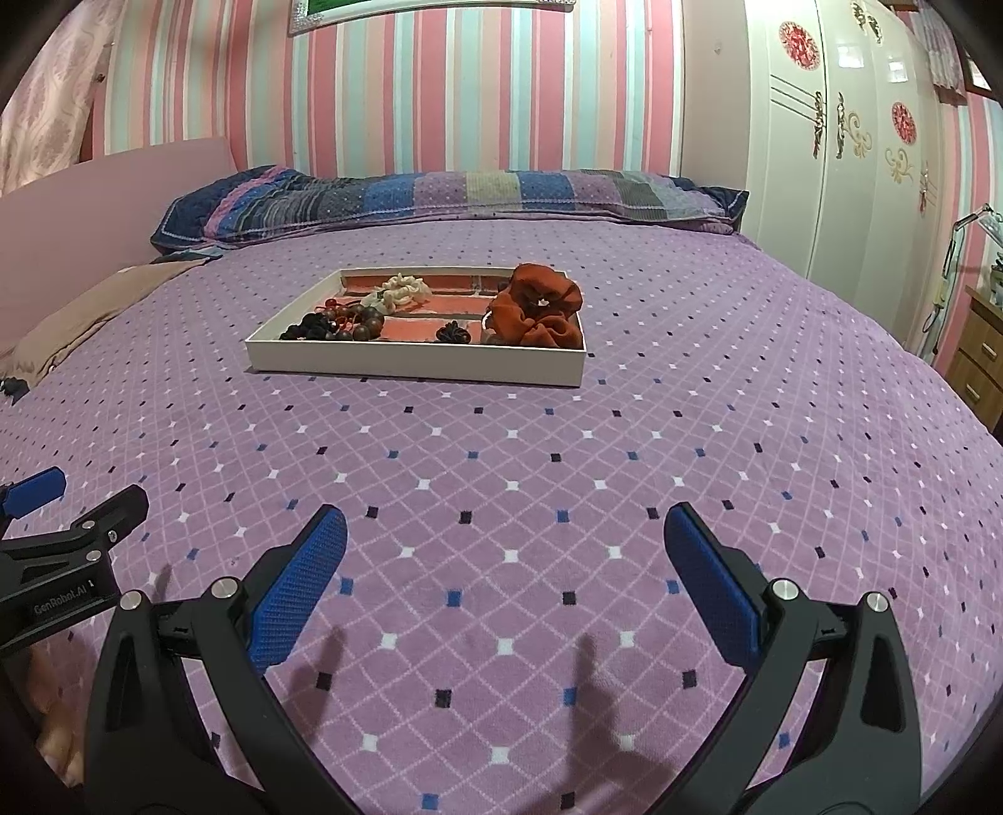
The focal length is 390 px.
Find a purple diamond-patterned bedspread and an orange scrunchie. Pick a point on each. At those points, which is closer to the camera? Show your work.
Purple diamond-patterned bedspread: at (503, 646), depth ≈ 14.1 cm
Orange scrunchie: at (520, 321), depth ≈ 31.0 cm
Comparison: 14.1 < 31.0
Closer to the camera: purple diamond-patterned bedspread
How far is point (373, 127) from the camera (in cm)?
137.4
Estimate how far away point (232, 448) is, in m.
0.239
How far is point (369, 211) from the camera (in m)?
1.027
